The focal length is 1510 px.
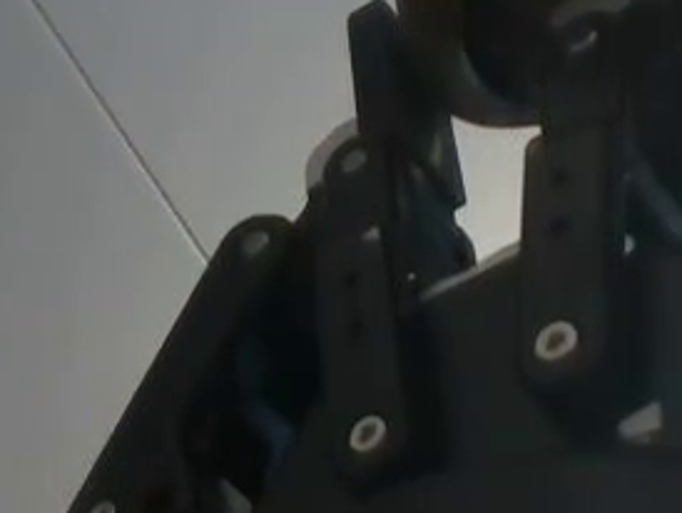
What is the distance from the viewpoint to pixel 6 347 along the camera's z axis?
145.4 centimetres

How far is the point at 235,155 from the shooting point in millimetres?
1470

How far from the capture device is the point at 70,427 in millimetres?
1544

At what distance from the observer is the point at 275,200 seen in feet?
4.979

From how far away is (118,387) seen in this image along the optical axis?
5.075 feet

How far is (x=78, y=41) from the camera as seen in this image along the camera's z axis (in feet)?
4.365
